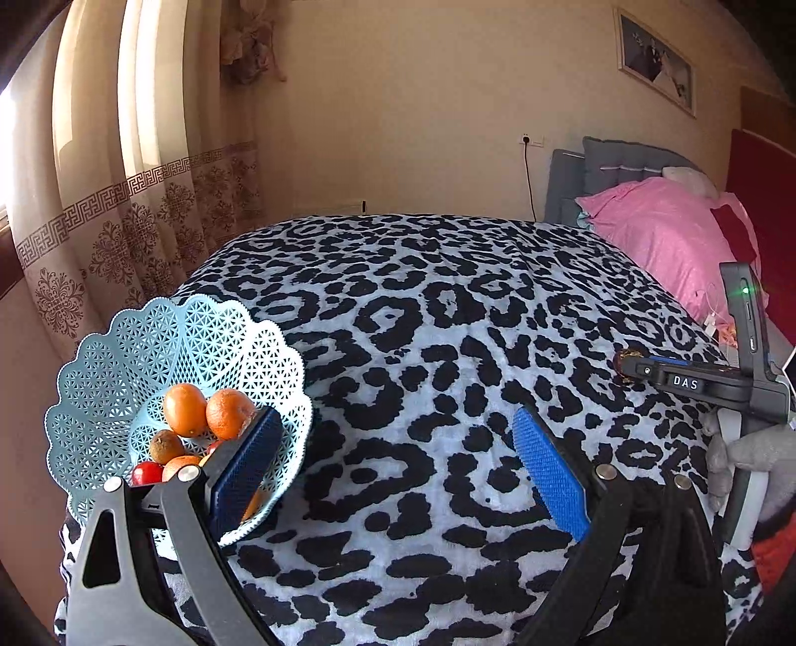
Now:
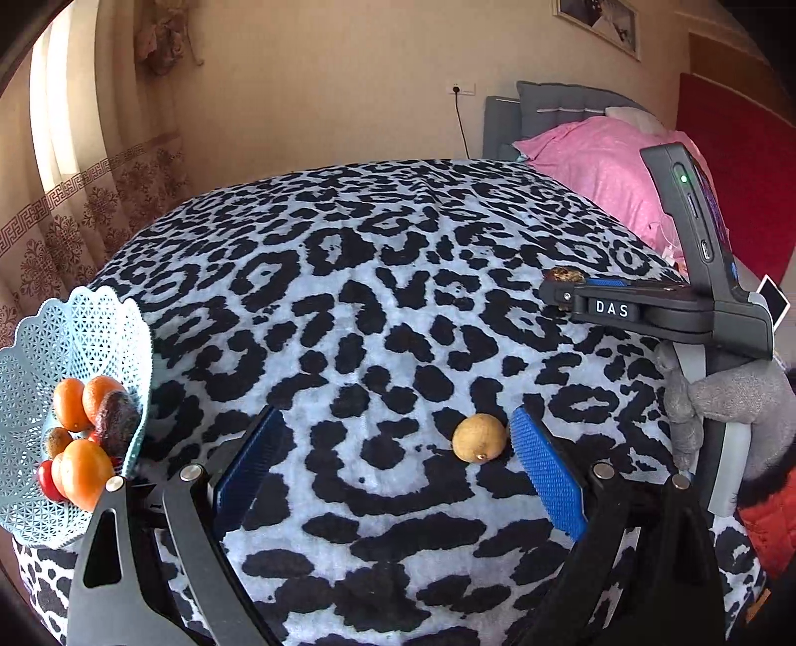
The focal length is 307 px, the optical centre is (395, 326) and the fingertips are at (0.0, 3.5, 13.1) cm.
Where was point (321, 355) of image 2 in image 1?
[452, 398]
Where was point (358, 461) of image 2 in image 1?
[486, 486]
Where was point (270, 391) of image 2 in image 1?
[410, 425]
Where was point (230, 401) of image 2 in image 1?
[372, 430]
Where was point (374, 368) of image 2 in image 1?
[495, 414]
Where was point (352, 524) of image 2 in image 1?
[481, 533]
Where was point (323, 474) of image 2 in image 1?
[458, 495]
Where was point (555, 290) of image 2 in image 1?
[636, 365]
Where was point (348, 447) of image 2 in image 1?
[478, 475]
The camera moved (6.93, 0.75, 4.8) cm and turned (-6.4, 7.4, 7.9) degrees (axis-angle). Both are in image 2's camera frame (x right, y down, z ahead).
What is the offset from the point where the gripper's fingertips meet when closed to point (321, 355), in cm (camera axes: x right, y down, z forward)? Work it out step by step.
Match in image 1: (452, 398)
Lens distortion: small
With the camera's turn undone = (452, 398) rotated by (6.4, -7.4, -7.9) degrees = (418, 356)
Shift in x = 418 - 321 = 97 px
Pixels from centre = 418 - 395 = 23 px
Depth = (focal length * move right - pixels from centre * move ahead) / shift = (307 * 6.93 - 23 * 4.8) / 97 = (2127.51 - 110.4) / 97 = 2017.11 / 97 = 20.8 cm
Right of the camera = (x - centre x) * depth / focal length = (321 - 395) * 20.8 / 307 = -5.0 cm
Down from the camera = (y - centre y) * depth / focal length = (355 - 326) * 20.8 / 307 = 2.0 cm
Offset = (right, down, depth) - fingertips = (-5.0, 2.0, 20.8) - (0.0, 3.5, 13.1) = (-5.0, -1.5, 7.7) cm
Between the fingers? no
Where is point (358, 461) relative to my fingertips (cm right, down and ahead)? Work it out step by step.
Match in image 1: (486, 486)
Lens distortion: too large to triangulate
Depth: about 15.0 cm
Right of the camera: about -1.9 cm
Down from the camera: about 7.2 cm
Offset = (right, down, depth) - fingertips = (-1.9, 7.2, 15.0) - (0.0, 3.5, 13.1) = (-1.9, 3.7, 1.9) cm
Between the fingers? no
